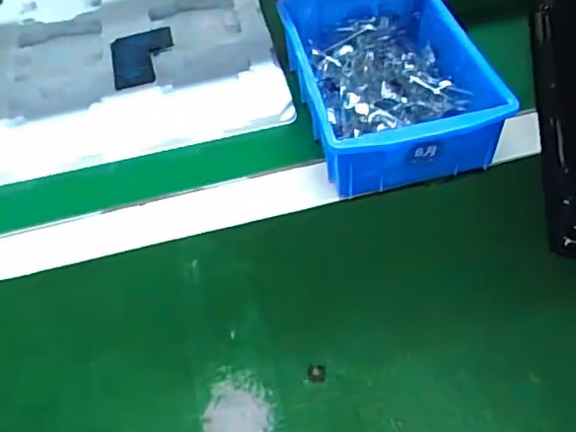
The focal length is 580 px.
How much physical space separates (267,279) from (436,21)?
0.266 metres

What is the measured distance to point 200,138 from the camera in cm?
48.9

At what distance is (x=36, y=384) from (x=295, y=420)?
16.6 cm

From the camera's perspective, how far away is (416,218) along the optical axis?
1.402ft

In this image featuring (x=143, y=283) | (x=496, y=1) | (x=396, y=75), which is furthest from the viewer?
(x=496, y=1)

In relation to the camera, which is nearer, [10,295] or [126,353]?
[126,353]

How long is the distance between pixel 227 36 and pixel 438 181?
26.2cm

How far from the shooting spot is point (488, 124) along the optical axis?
40.3cm

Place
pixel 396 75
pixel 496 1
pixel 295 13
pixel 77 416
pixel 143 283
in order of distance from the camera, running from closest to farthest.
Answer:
pixel 77 416
pixel 143 283
pixel 396 75
pixel 295 13
pixel 496 1

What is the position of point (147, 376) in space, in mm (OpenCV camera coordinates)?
(-88, 100, 365)

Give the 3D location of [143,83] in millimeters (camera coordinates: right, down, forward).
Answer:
(-135, -124, 530)

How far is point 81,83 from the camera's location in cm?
54.5

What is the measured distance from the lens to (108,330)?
387 millimetres

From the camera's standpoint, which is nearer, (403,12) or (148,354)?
(148,354)

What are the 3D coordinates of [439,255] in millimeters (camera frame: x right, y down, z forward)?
(104, 27, 403)

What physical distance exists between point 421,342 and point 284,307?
0.089 meters

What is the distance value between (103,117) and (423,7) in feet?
0.994

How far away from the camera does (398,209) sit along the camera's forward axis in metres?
0.435

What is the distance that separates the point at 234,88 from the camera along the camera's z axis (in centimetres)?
52.0

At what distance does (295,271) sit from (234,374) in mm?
81

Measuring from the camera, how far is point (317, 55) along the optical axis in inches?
19.59

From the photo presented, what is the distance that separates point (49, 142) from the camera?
0.499 metres

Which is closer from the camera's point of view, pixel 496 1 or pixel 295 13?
pixel 295 13
